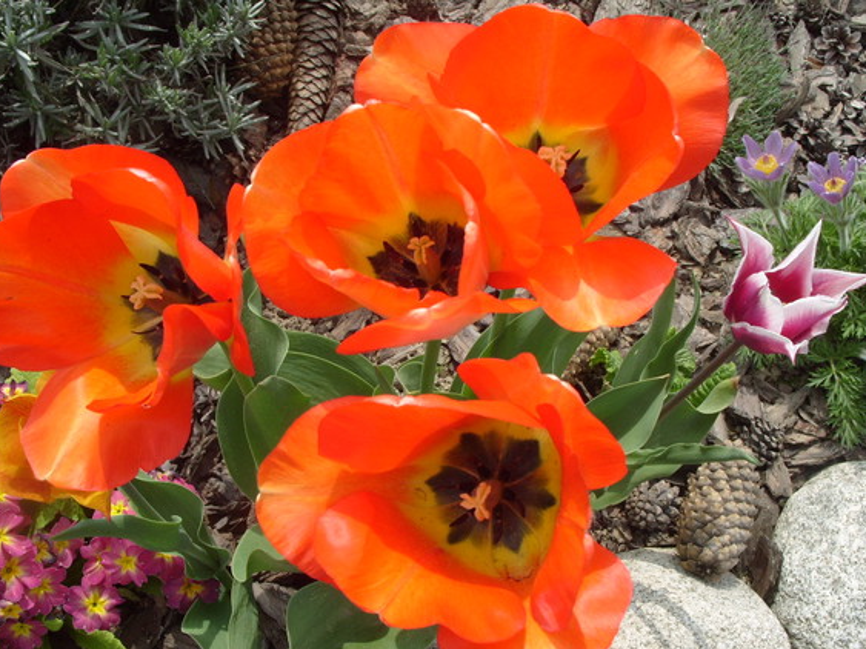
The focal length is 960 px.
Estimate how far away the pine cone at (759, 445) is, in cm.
63.5
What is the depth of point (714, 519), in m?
0.56
